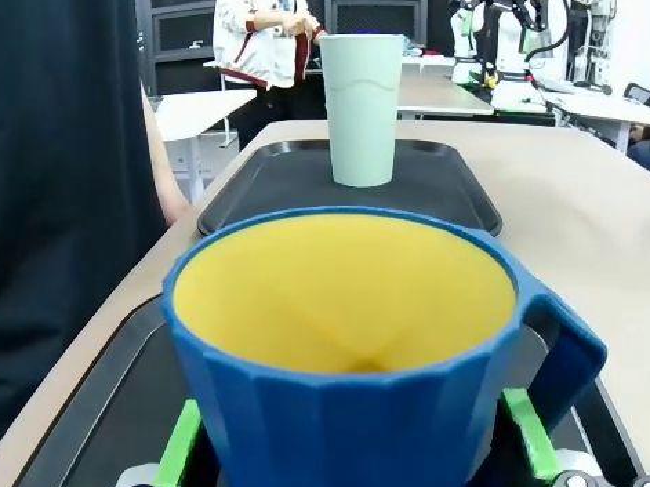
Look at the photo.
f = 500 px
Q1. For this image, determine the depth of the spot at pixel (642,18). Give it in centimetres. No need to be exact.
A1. approx. 370 cm

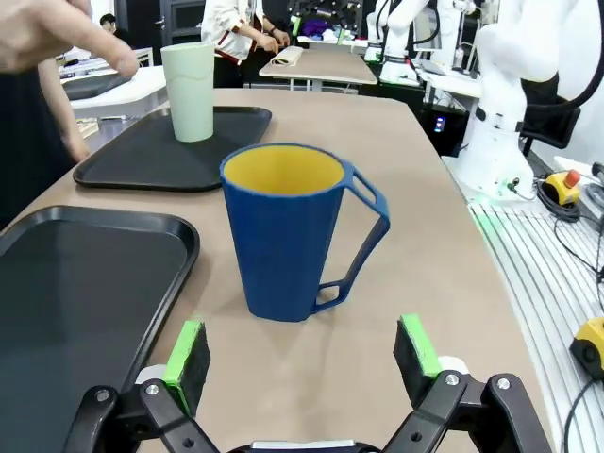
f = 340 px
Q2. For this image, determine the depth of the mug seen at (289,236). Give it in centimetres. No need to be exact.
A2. approx. 19 cm

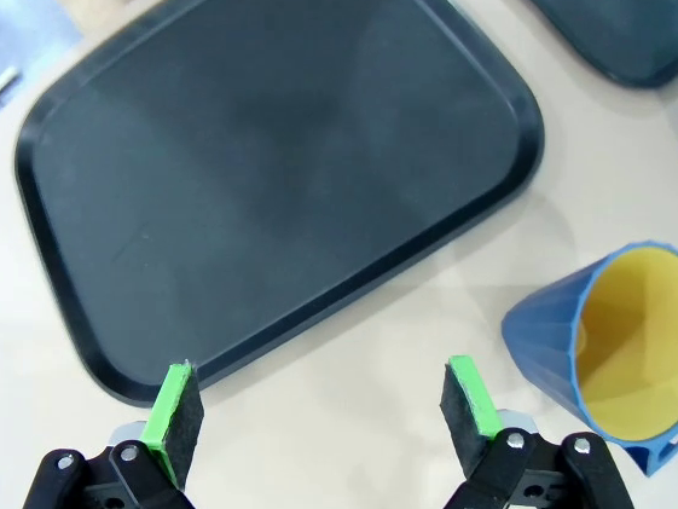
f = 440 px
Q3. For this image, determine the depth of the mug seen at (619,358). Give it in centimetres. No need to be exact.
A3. approx. 20 cm

